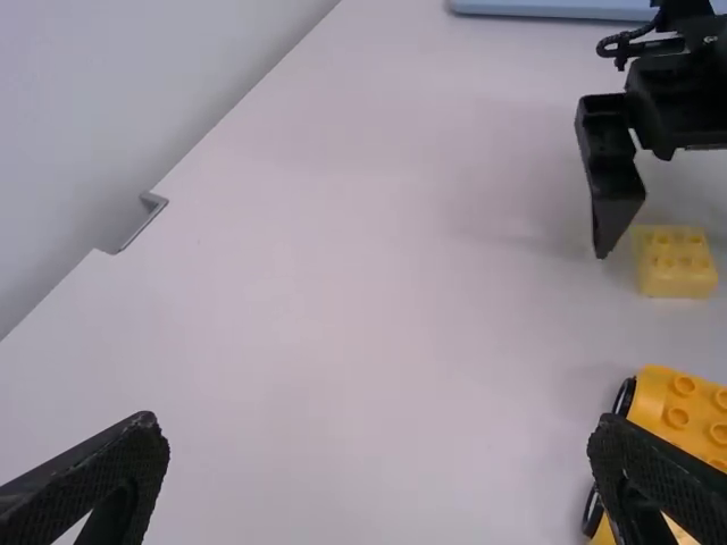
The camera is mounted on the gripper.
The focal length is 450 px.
Prompt: How far back from the lens is the surface at 42,162? Answer in cm.
Response: ~34.0 cm

Prompt: what is distance of the surface at 210,290 to the camera
Answer in cm.
Response: ~31.7 cm

Prompt: Estimate, in the real 3D scene, the distance from the surface at 621,285 to the surface at 210,290. Answer in cm.
Response: ~26.9 cm

Prompt: the depth at the surface at 253,296? Answer in cm.
Response: ~30.6 cm

Prompt: does the surface at 128,332 sit closer to the lens than the surface at 621,285 does
Response: No

